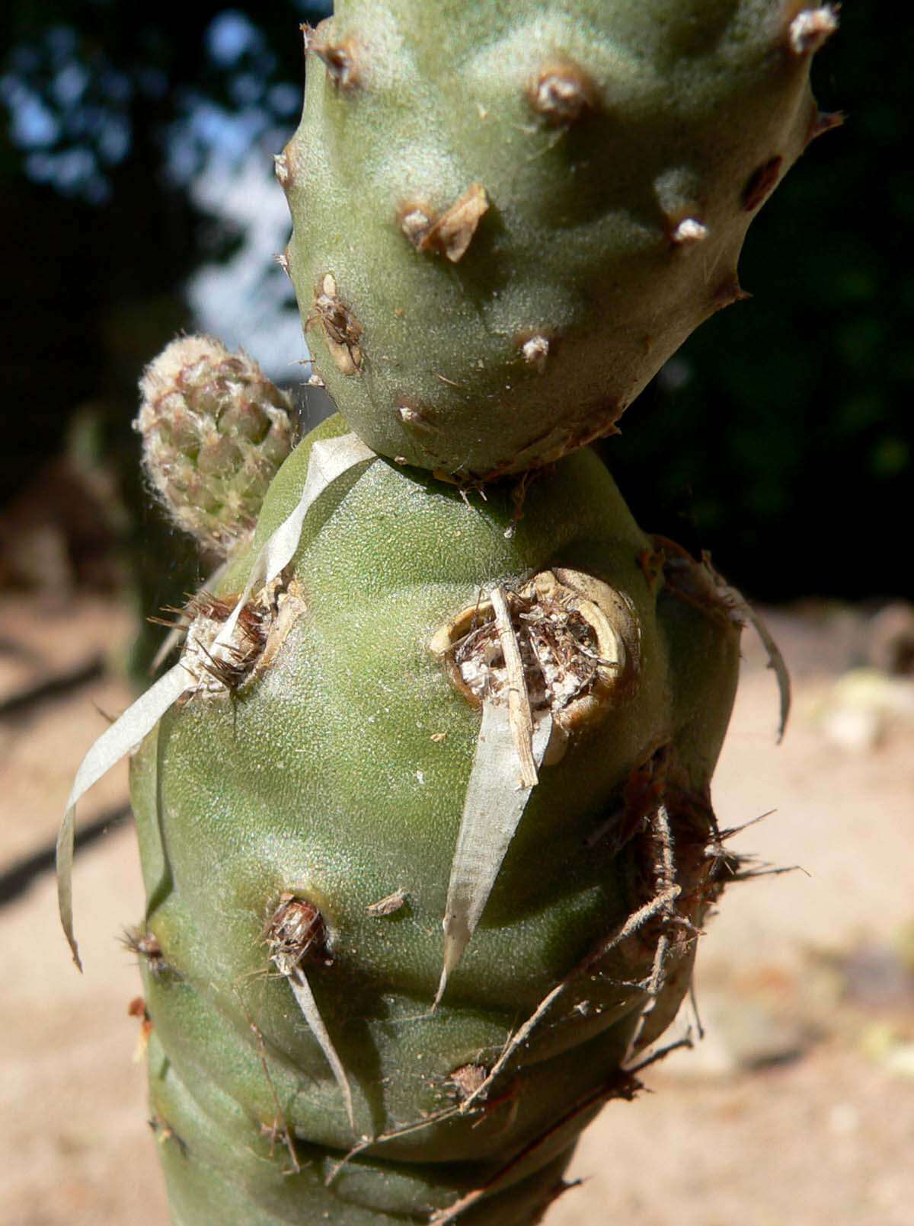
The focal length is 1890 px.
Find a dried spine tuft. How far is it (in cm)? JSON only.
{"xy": [550, 646], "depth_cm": 10.9}
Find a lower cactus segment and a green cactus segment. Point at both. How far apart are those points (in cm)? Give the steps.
Lower cactus segment: pixel (391, 829), depth ≈ 11.0 cm
Green cactus segment: pixel (211, 436), depth ≈ 12.5 cm
Difference across the image ≈ 2.7 cm
Depth difference = 12.5 - 11.0 = 1.5 cm
Total distance = sqrt(difference across the image^2 + depth difference^2) = sqrt(2.7^2 + 1.5^2) = 3.1 cm
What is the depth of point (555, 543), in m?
0.112
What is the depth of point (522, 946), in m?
0.113
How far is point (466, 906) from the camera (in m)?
0.108
